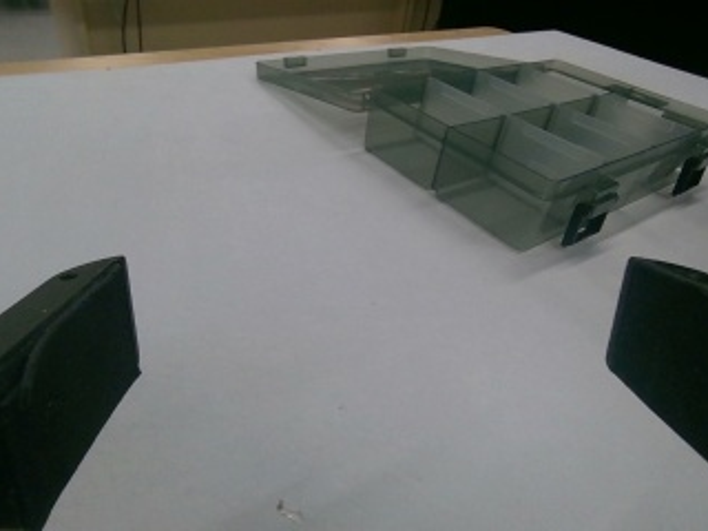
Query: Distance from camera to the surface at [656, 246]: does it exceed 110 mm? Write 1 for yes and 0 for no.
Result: 1
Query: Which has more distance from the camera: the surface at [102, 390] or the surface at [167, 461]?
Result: the surface at [167, 461]
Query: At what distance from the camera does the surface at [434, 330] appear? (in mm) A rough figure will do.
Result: 192 mm
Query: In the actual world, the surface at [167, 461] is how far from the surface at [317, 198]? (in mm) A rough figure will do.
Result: 158 mm
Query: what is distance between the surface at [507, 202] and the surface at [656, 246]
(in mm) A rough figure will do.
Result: 94 mm
